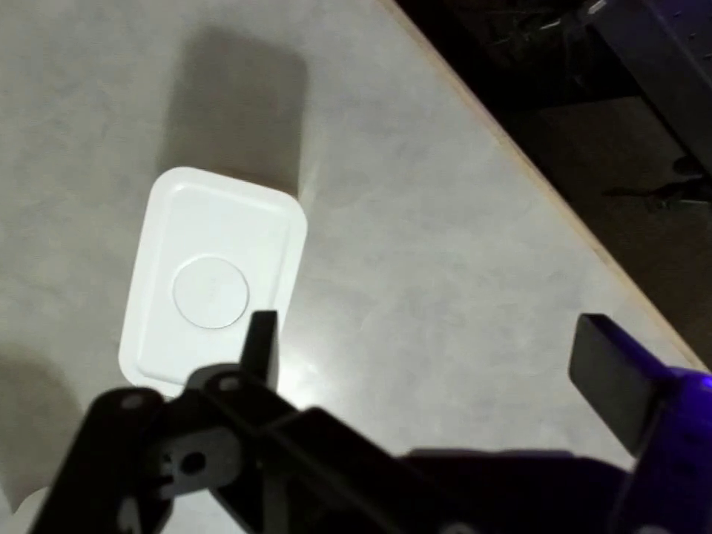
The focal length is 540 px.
From the camera's viewpoint, the closer of the lid at (213, 277) and point (76, 256) is the lid at (213, 277).
Point (216, 216) has a depth from the camera of 352 millimeters.
In the comparison between point (704, 43) and point (205, 268), the closer to the camera is point (205, 268).
The range from the camera to point (104, 379) is 540 millimeters.
Judging by eye, point (55, 367) is 533 millimeters from the camera.
distance from the lid at (213, 277) to point (704, 43) is roughly 508 millimeters
